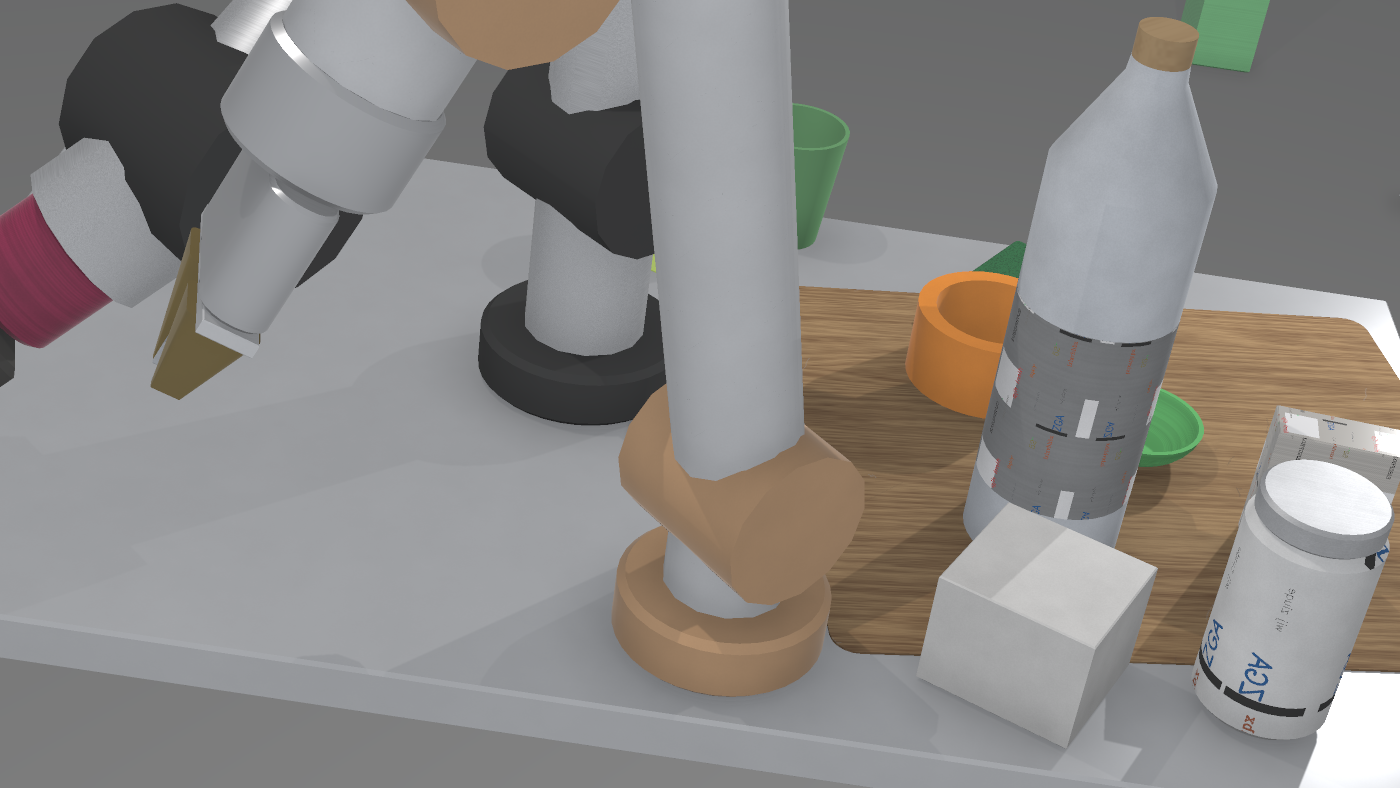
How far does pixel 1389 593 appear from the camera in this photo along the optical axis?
121.7 centimetres

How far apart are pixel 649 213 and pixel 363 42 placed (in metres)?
0.485

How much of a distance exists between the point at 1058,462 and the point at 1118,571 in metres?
0.083

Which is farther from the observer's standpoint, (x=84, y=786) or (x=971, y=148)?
(x=971, y=148)

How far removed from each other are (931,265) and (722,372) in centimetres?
52.6

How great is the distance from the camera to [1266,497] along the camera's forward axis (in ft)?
3.426

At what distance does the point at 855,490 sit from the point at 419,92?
386mm

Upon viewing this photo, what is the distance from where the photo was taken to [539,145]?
119.4 cm

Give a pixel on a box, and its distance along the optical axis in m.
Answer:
[1035, 623], 1.049 m

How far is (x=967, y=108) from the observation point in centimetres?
393.9

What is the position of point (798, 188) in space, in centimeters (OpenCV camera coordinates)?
(6.6, -13.8, 143.5)

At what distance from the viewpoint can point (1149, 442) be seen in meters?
1.312

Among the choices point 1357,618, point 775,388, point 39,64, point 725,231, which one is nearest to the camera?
point 725,231

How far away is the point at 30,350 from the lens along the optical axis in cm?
125.7

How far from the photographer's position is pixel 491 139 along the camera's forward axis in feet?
4.021

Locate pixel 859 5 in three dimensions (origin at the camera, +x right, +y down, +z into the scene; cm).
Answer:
(32.0, -77.8, 428.4)

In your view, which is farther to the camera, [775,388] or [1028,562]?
[1028,562]

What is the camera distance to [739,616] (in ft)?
3.523

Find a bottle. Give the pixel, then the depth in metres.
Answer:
(1099, 297), 1.094 metres
